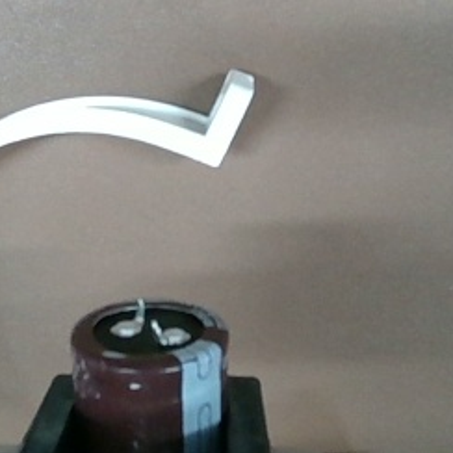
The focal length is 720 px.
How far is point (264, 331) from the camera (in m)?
0.25
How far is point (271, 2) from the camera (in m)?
0.23
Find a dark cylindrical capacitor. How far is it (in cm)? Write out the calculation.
Pixel: (143, 435)
Opposite edges: (78, 440), (225, 440)
Span in the image = 225 − 78 = 147 px
Actual span ≈ 2.8 cm
Depth = focal length × actual span / span in the image = 720 × 2.8 / 147 = 13.7 cm
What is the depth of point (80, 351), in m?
0.13
